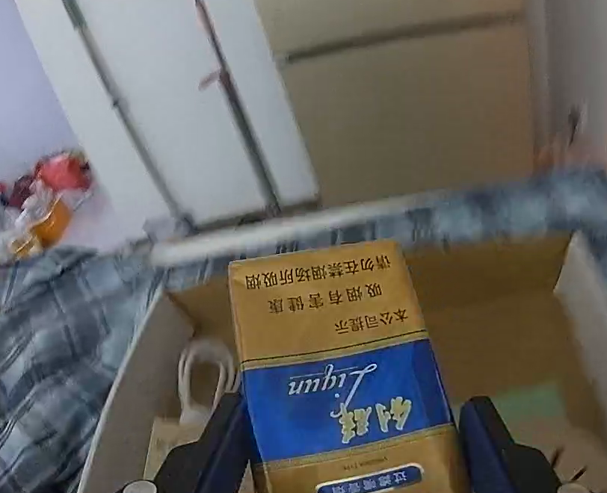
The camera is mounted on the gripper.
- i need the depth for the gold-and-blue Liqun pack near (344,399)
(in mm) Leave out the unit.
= 109
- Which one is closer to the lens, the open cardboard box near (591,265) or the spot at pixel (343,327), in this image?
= spot at pixel (343,327)
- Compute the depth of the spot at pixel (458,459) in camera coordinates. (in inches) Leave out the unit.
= 3.9
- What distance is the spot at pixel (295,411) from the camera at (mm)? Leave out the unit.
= 108
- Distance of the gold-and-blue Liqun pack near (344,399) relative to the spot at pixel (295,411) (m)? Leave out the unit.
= 0.013
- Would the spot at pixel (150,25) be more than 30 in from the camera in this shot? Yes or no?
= Yes.
